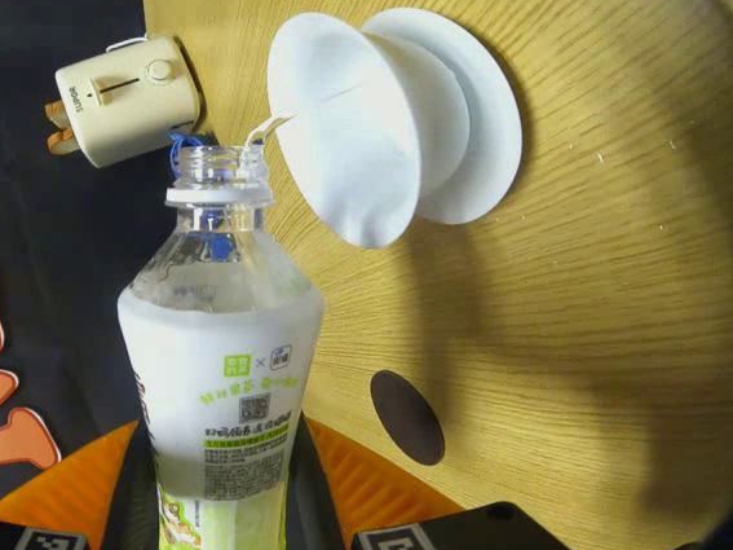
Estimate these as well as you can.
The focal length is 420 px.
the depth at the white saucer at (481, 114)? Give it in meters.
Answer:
0.125
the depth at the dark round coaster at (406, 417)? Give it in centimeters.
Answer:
31.0
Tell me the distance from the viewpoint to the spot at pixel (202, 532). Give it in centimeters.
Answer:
10.4
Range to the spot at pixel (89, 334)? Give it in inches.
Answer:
17.7
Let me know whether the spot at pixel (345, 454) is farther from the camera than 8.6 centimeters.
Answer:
Yes
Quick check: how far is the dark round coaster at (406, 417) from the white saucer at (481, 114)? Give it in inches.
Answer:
10.2
